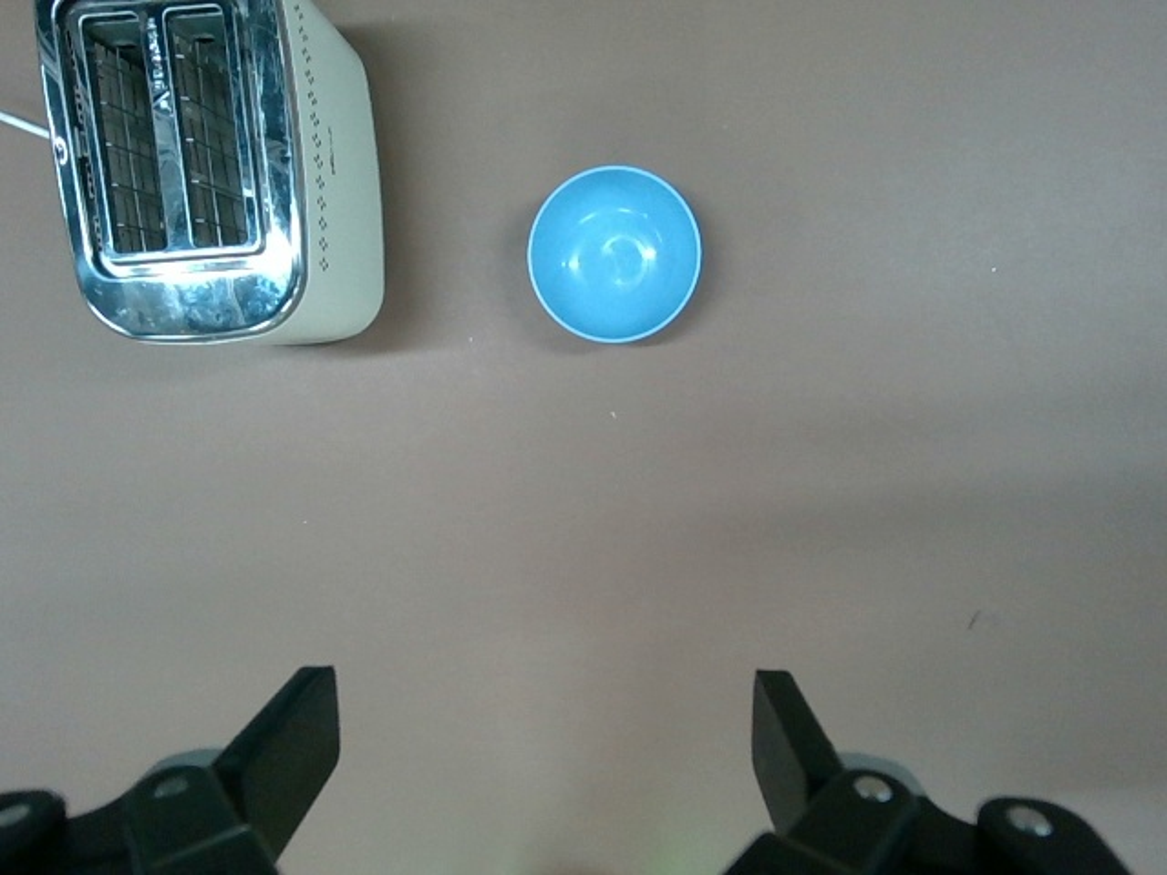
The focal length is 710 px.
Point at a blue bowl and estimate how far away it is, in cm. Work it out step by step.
Position in the image: (613, 250)
Opposite edges: (614, 166), (614, 341)
Apparent size = 341 - 166 = 175 px
Real size: about 13.5 cm
Depth = focal length * real size / apparent size = 710 * 13.5 / 175 = 54.8 cm
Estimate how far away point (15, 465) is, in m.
0.637
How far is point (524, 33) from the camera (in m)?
0.571
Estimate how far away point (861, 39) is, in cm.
56.0
